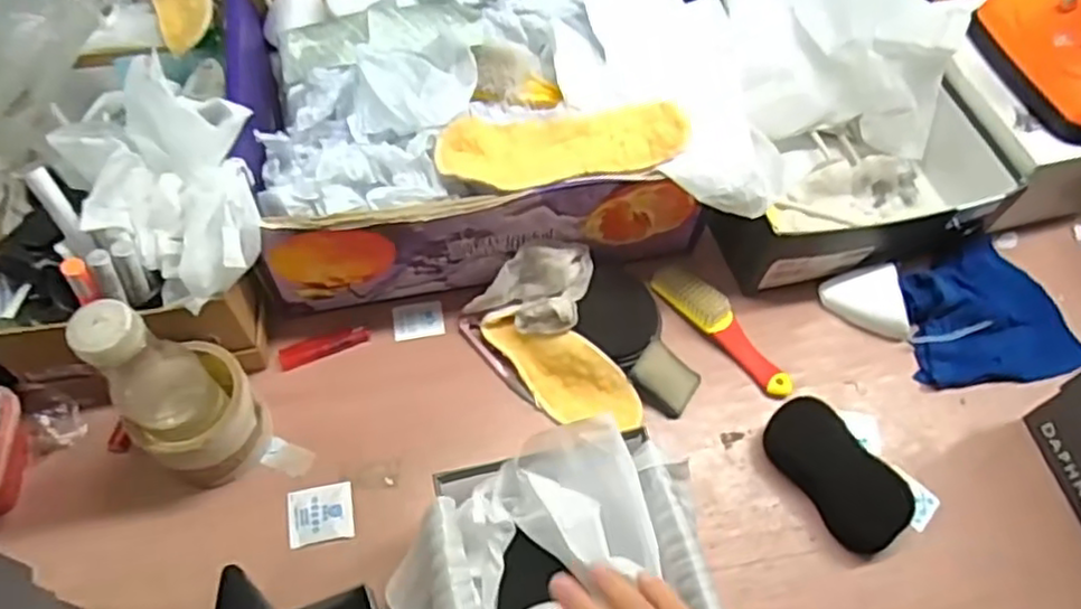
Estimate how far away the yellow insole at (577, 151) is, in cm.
60.5
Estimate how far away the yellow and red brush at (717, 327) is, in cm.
68.2
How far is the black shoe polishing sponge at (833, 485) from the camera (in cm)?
62.0
